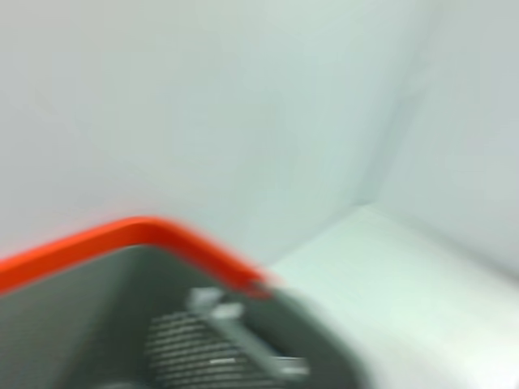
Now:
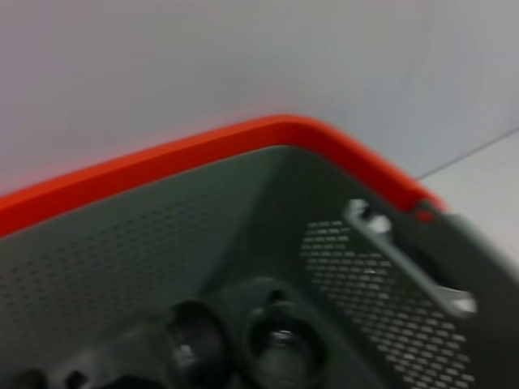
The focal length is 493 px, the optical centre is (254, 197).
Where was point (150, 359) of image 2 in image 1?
out of view
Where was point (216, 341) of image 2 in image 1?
out of view
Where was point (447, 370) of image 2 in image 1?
out of view
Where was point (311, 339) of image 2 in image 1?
out of view
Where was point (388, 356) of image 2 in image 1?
out of view
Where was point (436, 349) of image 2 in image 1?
out of view
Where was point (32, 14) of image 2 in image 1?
out of view
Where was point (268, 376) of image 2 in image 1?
out of view
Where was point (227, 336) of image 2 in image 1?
out of view
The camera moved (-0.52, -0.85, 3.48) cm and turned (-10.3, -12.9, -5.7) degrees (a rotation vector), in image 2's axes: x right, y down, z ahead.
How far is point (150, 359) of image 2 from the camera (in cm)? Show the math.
Match in image 1: out of view, so can't triangulate
Estimated depth ≈ 41.4 cm
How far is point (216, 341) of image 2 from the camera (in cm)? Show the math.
Match in image 1: out of view, so can't triangulate
Estimated depth ≈ 37.7 cm
